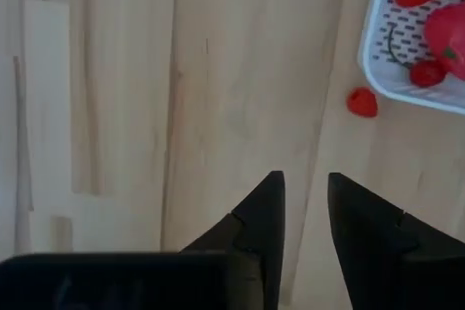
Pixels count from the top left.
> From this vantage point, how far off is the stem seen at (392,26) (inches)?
I'd estimate 10.3 in.
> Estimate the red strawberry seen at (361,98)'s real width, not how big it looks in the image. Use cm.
That'd be about 2.5 cm.
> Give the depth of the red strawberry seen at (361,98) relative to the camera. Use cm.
Roughly 26.4 cm from the viewpoint.
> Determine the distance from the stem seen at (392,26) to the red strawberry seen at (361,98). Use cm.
The distance is about 6.3 cm.
